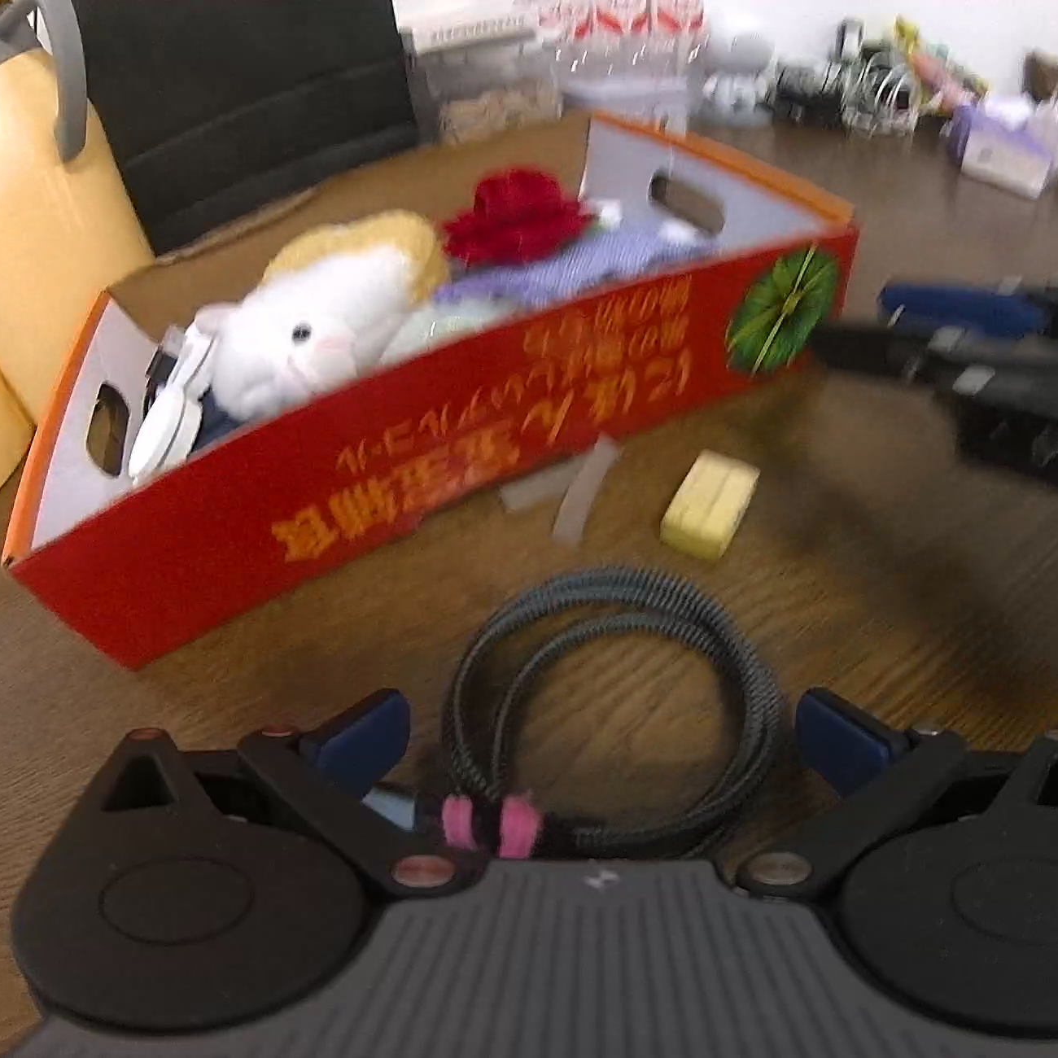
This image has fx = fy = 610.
**narrower than 48 mm, the yellow block? (Y/N)**
Y

